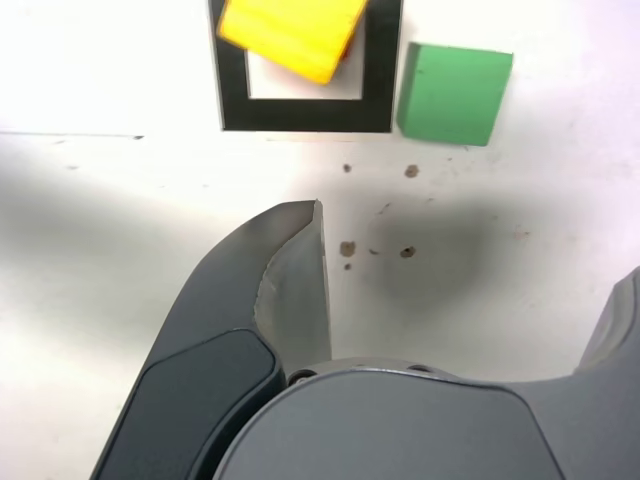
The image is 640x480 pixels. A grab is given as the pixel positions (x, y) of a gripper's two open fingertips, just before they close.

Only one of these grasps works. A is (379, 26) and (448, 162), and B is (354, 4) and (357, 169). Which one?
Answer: A

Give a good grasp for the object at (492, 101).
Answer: [[355, 87], [532, 91]]

